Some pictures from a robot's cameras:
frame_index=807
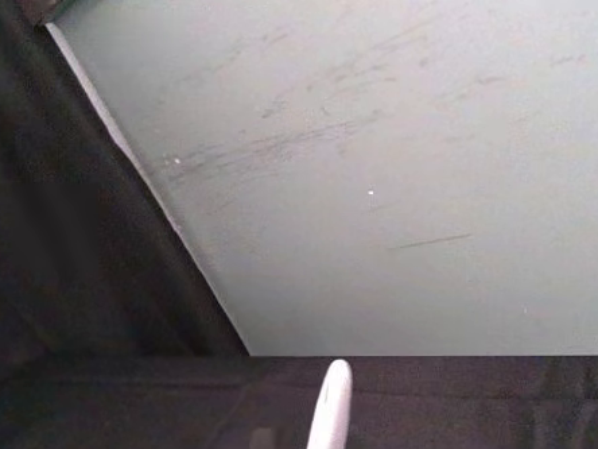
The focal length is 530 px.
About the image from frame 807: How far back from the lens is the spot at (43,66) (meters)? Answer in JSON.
{"result_m": 0.878}
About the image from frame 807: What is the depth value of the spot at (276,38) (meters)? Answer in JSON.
{"result_m": 0.706}
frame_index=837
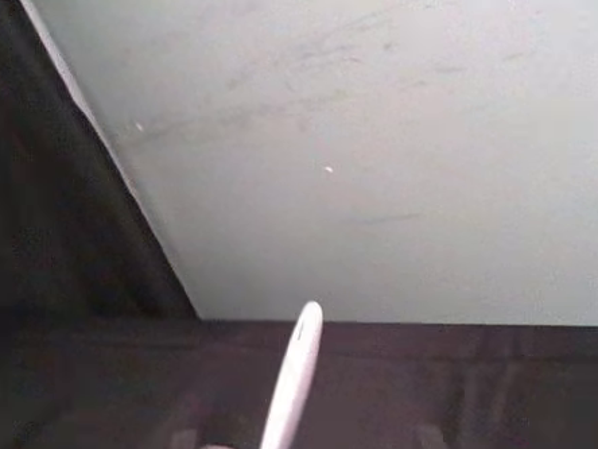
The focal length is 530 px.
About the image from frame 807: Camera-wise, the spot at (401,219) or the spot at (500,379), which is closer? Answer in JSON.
{"result": "spot at (500,379)"}
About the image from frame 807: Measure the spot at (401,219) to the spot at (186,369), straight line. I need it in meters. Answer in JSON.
{"result_m": 0.360}
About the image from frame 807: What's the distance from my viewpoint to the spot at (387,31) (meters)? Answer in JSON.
{"result_m": 0.635}
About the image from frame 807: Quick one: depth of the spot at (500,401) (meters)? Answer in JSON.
{"result_m": 0.355}
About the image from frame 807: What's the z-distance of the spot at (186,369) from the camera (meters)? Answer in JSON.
{"result_m": 0.591}
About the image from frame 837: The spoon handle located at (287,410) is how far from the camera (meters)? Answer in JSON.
{"result_m": 0.189}
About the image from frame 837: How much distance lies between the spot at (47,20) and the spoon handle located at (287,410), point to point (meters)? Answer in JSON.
{"result_m": 0.906}
